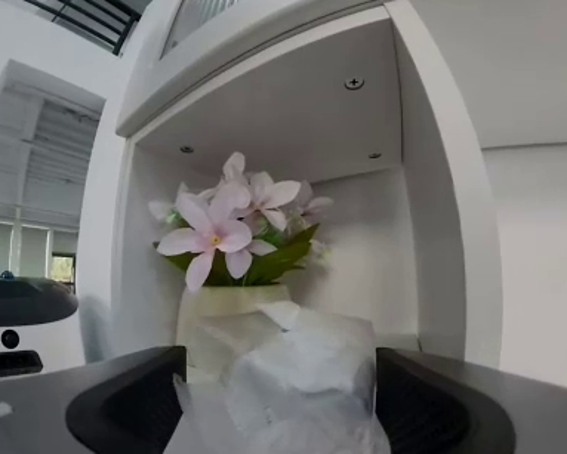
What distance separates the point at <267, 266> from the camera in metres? 0.198
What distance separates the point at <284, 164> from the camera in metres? 0.283
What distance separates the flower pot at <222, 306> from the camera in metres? 0.175
